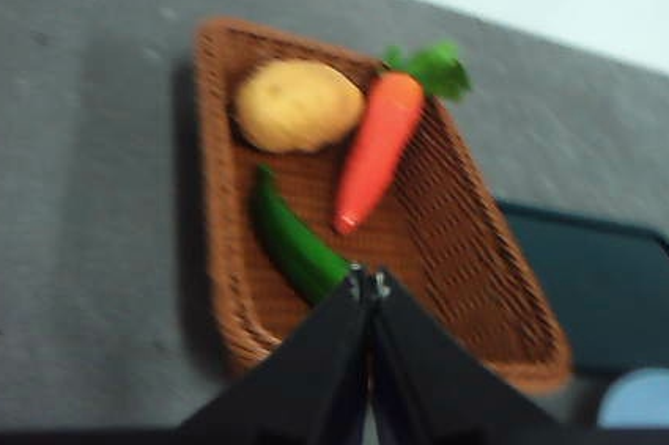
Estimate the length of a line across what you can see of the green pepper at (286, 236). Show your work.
True span ≈ 2.7 cm
Edges: (267, 253), (303, 222)
Apparent span = √((303 − 267)² + (253 − 222)²) = 48 px
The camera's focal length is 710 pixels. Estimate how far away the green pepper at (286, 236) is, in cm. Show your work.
Depth = focal length × true span ÷ apparent span = 710 × 2.7 ÷ 48 = 39.9 cm
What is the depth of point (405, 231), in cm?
48.9
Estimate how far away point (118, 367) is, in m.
0.33
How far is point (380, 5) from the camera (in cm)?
80.9
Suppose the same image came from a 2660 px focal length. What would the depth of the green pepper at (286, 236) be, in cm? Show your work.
Depth = focal length × true span ÷ apparent span = 2660 × 2.7 ÷ 48 = 149.6 cm
